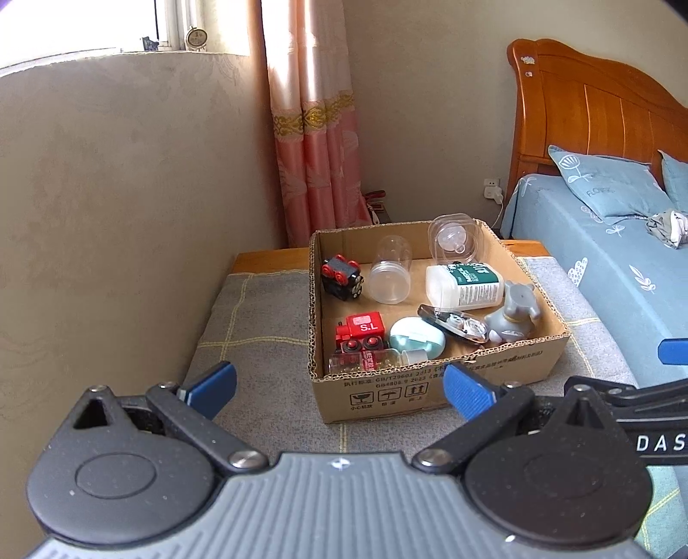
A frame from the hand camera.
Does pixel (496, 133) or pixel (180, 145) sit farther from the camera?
pixel (496, 133)
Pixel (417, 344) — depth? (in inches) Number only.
12.6
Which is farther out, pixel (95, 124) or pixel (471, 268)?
pixel (471, 268)
